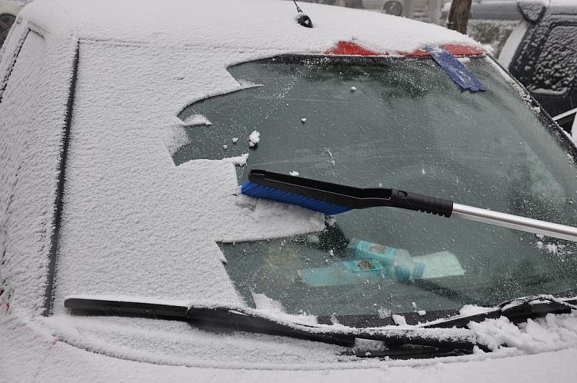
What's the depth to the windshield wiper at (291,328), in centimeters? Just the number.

128.6

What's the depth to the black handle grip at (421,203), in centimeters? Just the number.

138.3

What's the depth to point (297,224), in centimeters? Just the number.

144.8

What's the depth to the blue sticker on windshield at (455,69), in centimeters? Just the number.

183.9

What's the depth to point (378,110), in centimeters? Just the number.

169.5

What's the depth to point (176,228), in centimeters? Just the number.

139.0

